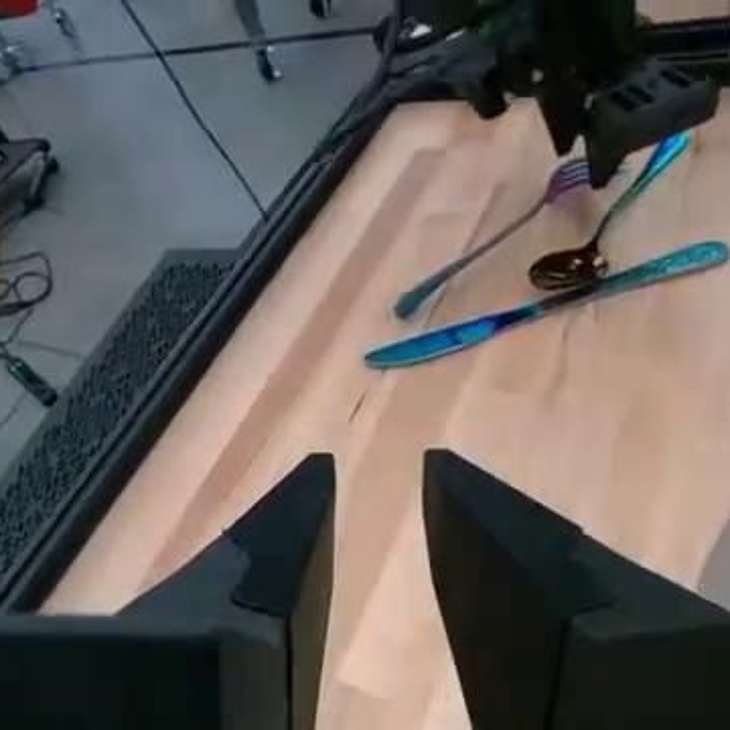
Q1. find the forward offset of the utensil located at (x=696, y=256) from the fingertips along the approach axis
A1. 0.304 metres

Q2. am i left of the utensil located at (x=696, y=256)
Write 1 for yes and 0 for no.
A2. 1

